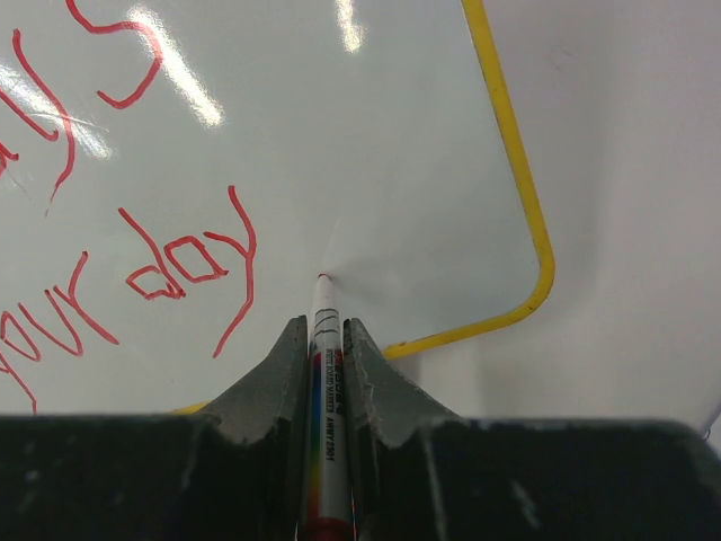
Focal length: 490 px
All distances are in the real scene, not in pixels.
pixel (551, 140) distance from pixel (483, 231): 112 mm
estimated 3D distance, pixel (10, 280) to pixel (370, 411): 219 mm
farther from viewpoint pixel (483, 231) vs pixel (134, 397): Pixel (134, 397)
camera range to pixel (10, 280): 219 mm
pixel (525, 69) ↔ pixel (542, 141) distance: 55 mm
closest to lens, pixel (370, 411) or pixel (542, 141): Pixel (370, 411)
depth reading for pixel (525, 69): 297 mm
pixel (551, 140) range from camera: 272 mm
